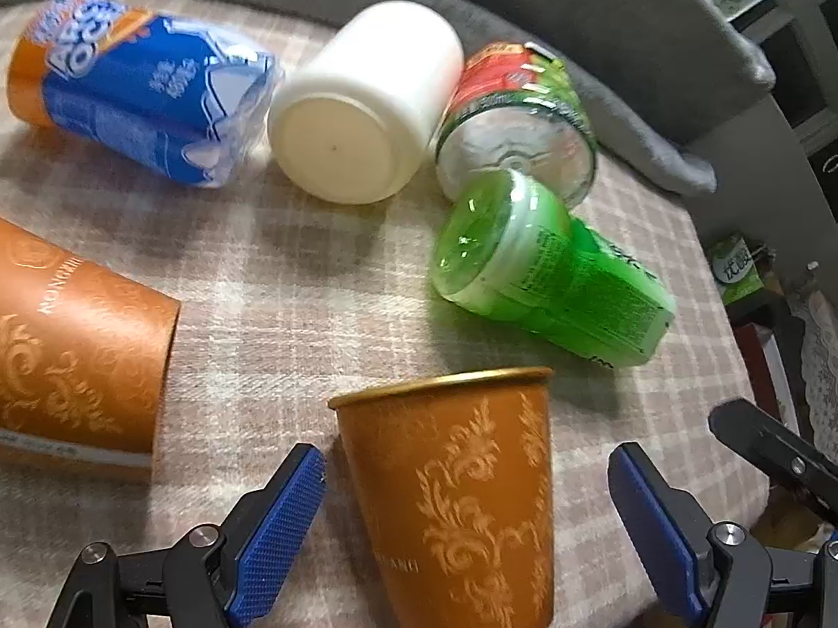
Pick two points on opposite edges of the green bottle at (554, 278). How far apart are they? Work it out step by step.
Real span ~ 5.5 cm
Endpoints: (529, 330), (583, 222)
Apparent span = sqrt((583 - 529)**2 + (330 - 222)**2) = 121 px
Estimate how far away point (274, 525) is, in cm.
8.0
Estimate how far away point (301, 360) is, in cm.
15.4
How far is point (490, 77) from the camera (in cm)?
19.3
